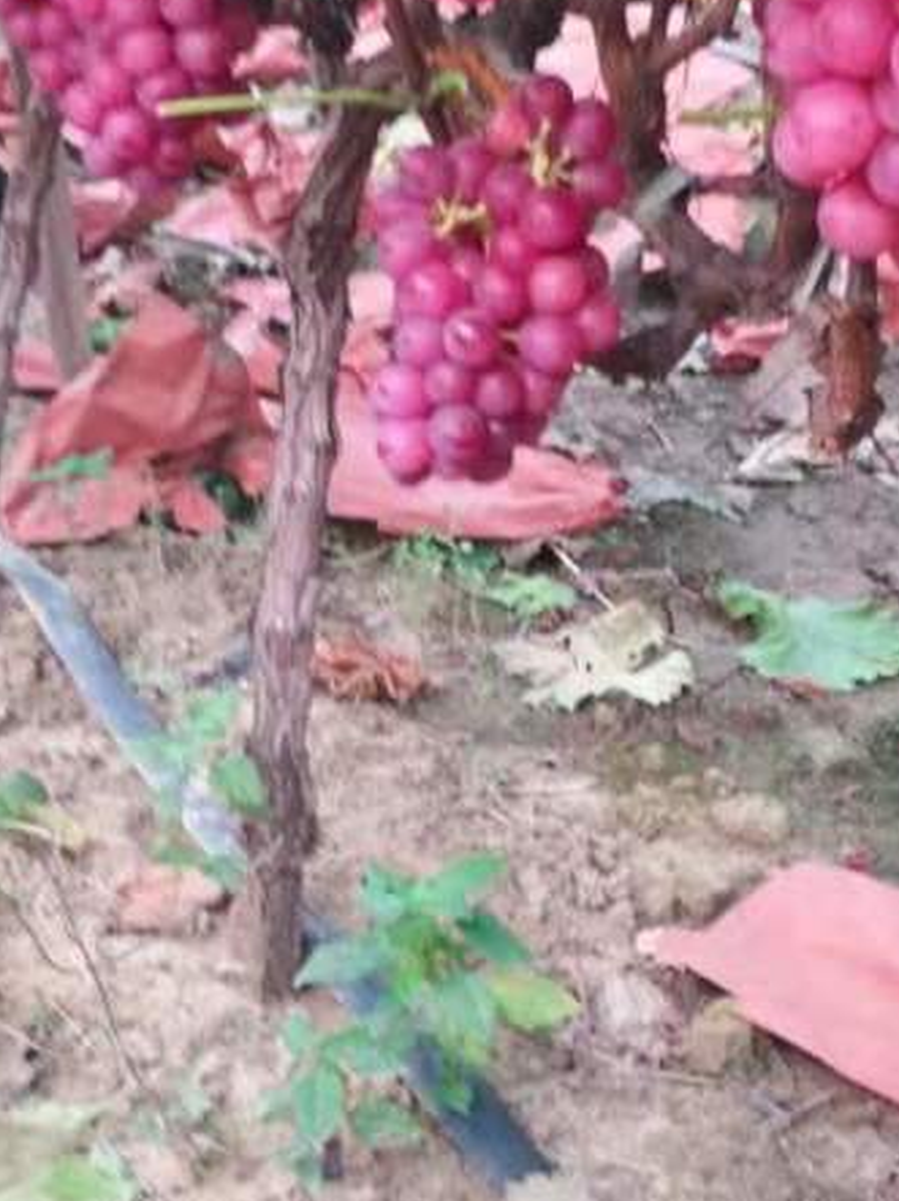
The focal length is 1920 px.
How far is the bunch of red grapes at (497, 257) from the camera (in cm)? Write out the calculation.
Edges: (507, 90), (502, 477)
Actual size ≈ 27.9 cm
Size in the image = √((507 − 502)² + (477 − 90)²) = 387 px
Depth = focal length × actual size ÷ size in the image = 1920 × 27.9 ÷ 387 = 138.4 cm
